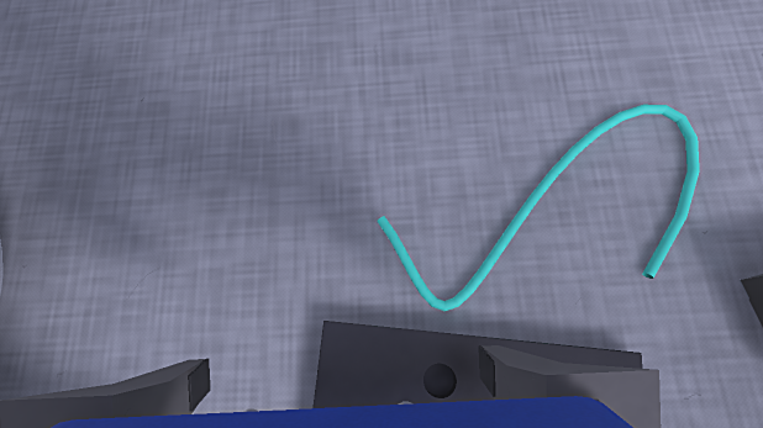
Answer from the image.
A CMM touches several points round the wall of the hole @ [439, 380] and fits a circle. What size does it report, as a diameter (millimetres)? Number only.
15
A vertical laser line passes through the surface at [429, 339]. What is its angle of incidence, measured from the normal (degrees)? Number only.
0
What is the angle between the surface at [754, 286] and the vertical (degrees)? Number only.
0
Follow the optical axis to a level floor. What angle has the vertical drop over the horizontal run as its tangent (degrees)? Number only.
73
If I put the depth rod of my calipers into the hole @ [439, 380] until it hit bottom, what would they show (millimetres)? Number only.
10
